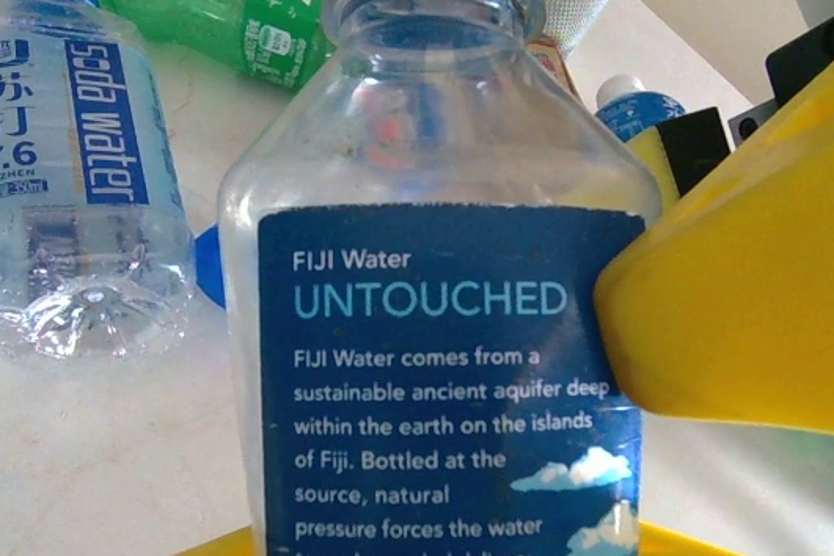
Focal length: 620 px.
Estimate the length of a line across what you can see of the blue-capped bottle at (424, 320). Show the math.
Real size ≈ 3.8 cm
Edge pixels: (231, 320), (594, 320)
Size in the image = 594 - 231 = 363 px
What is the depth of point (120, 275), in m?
0.169
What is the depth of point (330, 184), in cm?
6.1
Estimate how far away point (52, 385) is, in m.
0.193
